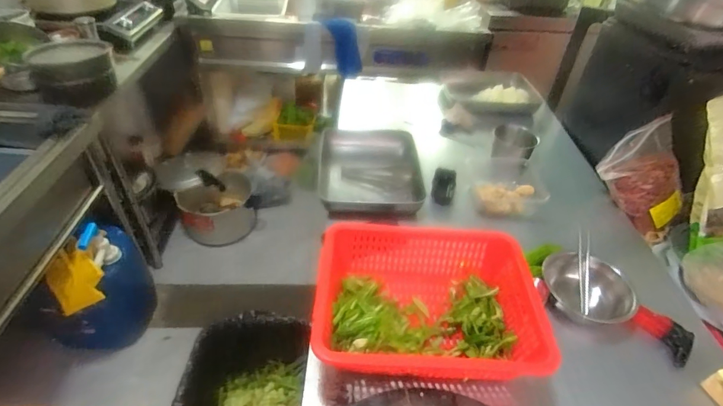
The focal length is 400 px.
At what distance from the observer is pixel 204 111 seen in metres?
2.116

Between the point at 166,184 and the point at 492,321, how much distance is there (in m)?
1.493

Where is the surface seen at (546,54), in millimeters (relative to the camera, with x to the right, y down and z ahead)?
(902, -726, 1937)

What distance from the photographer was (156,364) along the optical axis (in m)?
1.497

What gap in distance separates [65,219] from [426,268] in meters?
1.075

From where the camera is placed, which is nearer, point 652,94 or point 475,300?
point 475,300

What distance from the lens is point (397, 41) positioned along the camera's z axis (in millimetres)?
1860

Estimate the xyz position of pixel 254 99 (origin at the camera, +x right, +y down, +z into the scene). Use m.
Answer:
(-0.607, -0.591, 2.259)

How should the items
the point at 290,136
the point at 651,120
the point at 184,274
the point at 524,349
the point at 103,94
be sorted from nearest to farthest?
the point at 524,349
the point at 651,120
the point at 103,94
the point at 184,274
the point at 290,136

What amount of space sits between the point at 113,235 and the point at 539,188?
4.268 ft

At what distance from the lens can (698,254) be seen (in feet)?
2.545

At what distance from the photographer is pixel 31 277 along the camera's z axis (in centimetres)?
103.2

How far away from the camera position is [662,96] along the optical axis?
85.6 centimetres

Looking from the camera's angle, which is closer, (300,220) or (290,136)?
(300,220)

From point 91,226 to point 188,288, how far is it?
0.639 m

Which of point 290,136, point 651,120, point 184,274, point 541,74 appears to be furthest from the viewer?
point 290,136

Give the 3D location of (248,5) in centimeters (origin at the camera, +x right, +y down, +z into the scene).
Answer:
(-64.7, -112.7, 226.8)

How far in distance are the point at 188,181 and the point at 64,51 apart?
2.053 feet

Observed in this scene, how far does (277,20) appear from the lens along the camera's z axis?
1.879 metres

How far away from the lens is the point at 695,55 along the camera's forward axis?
2.649 feet

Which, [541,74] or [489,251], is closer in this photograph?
[489,251]

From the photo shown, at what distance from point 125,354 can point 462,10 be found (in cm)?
205.0

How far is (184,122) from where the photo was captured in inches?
81.61
